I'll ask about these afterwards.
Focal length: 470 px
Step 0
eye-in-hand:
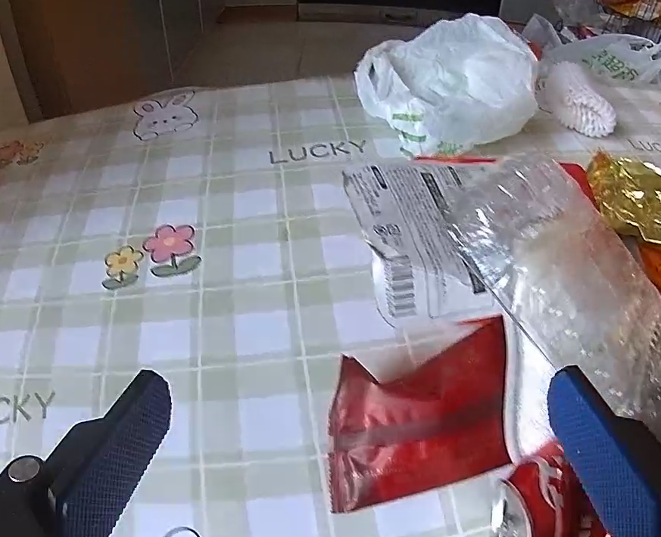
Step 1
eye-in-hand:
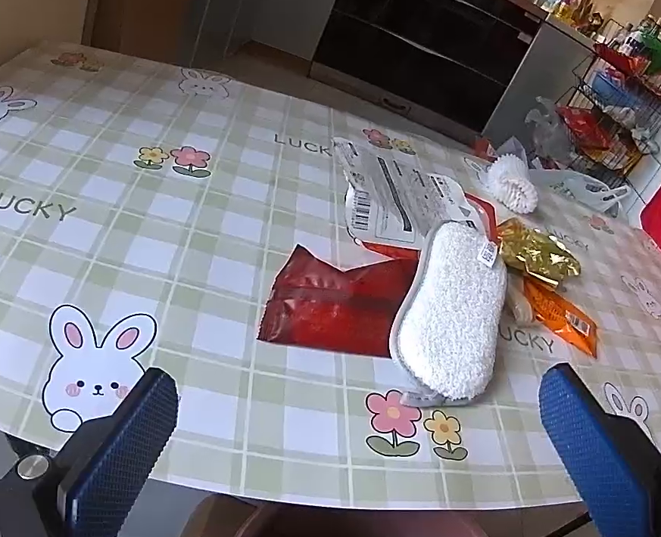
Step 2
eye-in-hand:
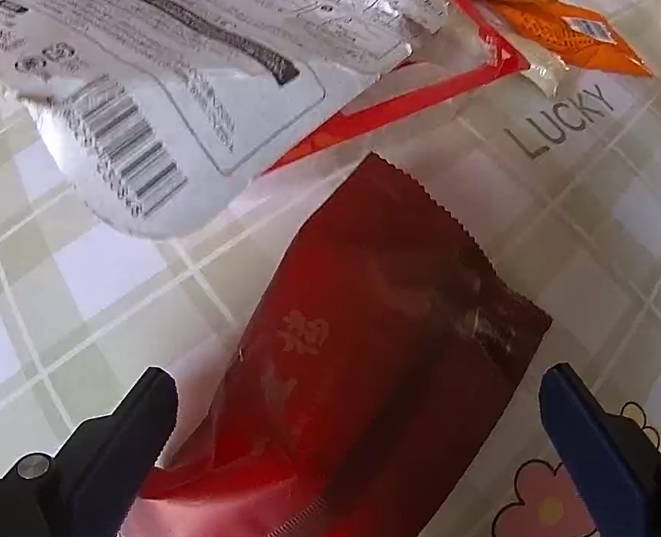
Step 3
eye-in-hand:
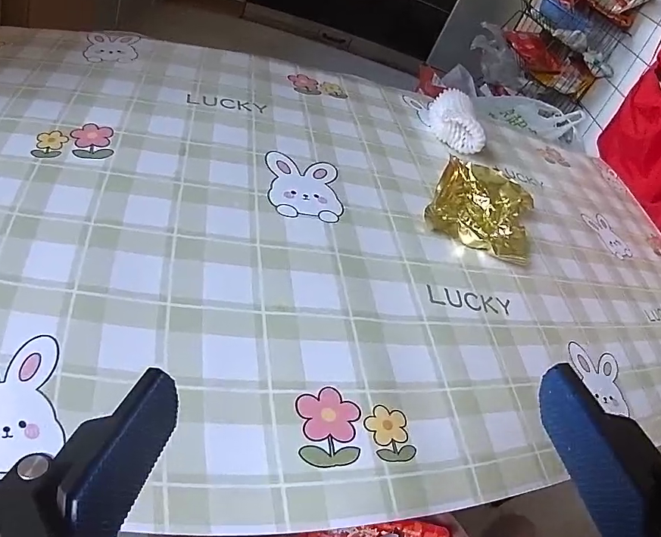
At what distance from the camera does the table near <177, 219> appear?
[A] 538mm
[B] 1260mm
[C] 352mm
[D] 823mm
[C] 352mm
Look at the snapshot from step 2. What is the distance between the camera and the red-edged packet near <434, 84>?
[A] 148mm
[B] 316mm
[A] 148mm
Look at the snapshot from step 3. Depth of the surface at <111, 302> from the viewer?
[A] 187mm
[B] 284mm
[B] 284mm
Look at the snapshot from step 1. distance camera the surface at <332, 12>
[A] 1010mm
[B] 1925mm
[B] 1925mm
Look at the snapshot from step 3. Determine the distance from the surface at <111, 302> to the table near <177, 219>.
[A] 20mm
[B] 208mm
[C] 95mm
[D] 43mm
[C] 95mm
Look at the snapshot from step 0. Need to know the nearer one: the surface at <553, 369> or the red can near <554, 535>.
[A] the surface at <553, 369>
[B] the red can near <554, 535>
[B] the red can near <554, 535>
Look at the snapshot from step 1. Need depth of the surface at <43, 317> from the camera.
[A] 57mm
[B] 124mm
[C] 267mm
[C] 267mm
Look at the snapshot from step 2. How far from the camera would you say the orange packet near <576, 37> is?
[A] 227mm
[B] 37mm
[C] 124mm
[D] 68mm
[A] 227mm
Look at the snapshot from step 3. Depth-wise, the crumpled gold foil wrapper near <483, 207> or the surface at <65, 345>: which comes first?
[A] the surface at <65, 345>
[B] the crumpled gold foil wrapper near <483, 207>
[A] the surface at <65, 345>
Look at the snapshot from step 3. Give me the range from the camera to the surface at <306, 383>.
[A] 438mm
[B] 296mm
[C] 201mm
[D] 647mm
[B] 296mm
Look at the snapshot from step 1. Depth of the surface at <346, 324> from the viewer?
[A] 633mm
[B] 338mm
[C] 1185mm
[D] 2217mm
[B] 338mm
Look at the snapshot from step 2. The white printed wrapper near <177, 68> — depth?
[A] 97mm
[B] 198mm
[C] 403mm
[A] 97mm
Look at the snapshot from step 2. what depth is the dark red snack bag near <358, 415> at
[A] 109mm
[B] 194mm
[A] 109mm
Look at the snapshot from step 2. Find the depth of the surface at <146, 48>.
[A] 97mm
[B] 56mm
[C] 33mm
[A] 97mm
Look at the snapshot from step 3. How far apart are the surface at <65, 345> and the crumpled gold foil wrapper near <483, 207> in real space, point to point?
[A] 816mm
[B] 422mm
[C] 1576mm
[B] 422mm
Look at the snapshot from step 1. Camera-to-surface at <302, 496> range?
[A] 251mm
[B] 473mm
[A] 251mm
